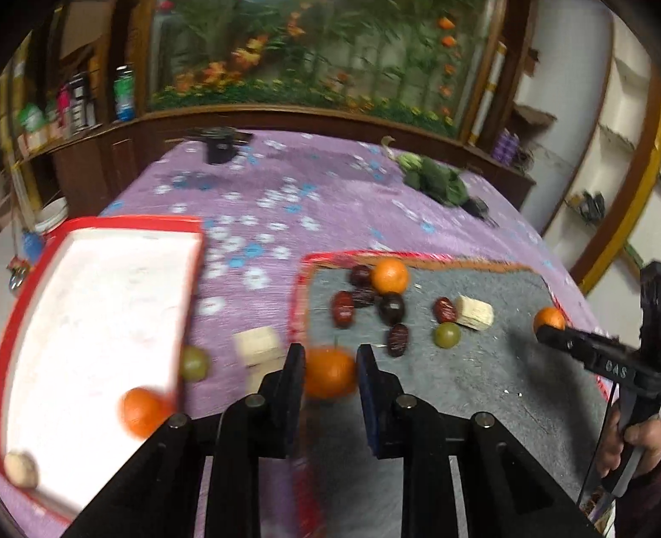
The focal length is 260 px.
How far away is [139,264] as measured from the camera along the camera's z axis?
21.7 cm

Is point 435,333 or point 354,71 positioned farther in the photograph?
point 354,71

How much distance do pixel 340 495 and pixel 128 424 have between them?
0.440 feet

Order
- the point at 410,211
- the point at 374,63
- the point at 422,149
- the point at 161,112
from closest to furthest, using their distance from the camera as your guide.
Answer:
the point at 410,211 → the point at 161,112 → the point at 374,63 → the point at 422,149

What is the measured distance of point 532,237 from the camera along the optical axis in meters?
0.448

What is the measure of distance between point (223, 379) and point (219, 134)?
1.368 feet

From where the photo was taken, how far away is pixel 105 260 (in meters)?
0.207

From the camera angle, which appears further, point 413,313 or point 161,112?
point 161,112

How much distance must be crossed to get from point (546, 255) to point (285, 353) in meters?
0.540

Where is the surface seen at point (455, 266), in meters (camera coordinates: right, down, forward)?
(0.153, -0.005, 0.297)

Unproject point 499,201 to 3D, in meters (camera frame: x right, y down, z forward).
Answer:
(0.432, -0.178, 0.557)

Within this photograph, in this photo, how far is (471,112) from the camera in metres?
1.148

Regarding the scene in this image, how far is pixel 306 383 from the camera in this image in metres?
0.119

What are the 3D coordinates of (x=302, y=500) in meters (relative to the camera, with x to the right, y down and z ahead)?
(-0.016, 0.135, 0.108)

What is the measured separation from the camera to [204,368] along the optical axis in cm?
15.6

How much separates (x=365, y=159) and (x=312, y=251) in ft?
1.219

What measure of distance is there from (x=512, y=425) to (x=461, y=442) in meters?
0.170

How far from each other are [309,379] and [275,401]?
0.043 meters

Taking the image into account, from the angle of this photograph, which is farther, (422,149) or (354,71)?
(422,149)

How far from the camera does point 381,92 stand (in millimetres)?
1131

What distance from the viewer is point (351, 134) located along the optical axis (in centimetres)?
119.0

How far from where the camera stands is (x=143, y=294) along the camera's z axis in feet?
0.636

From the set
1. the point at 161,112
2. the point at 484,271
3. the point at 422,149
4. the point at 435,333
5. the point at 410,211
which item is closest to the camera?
the point at 435,333
